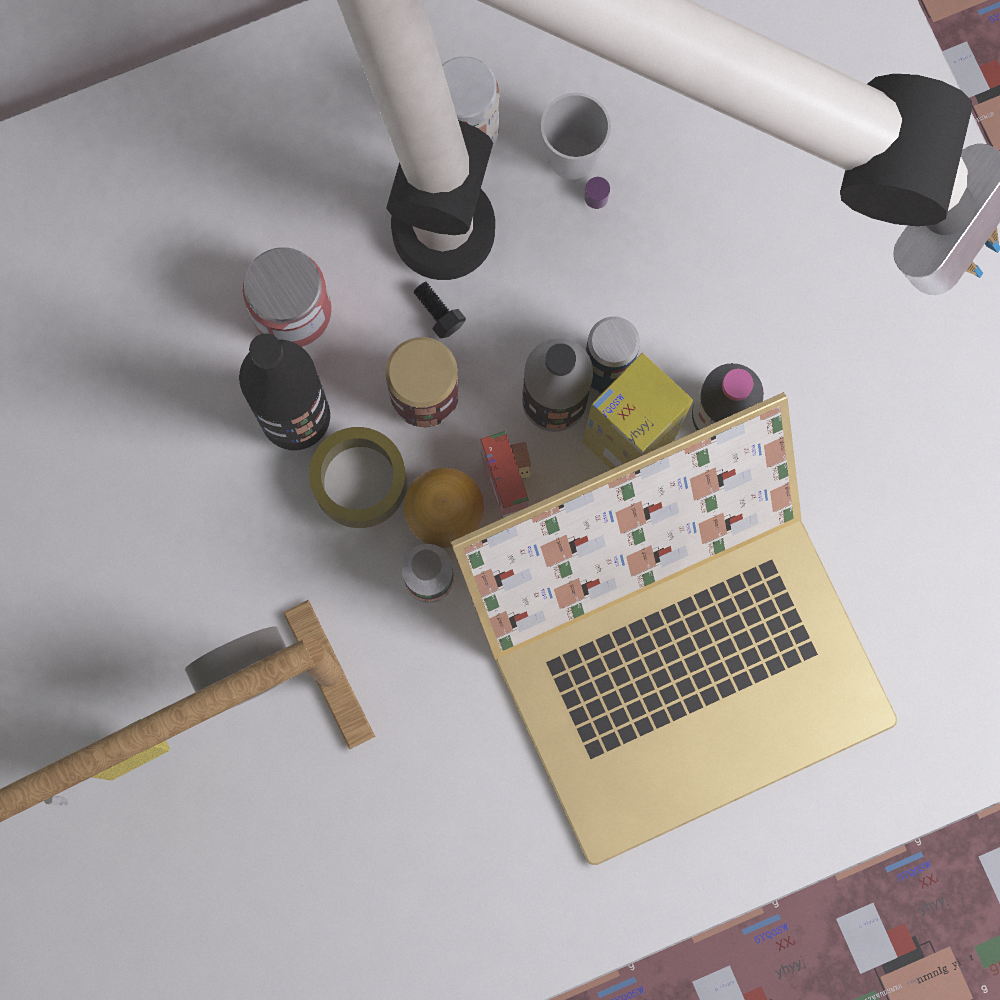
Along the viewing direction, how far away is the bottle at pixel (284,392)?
Roughly 1.99 meters
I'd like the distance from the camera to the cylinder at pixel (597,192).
Roughly 2.22 meters
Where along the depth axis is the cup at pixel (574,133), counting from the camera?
Roughly 2.25 meters
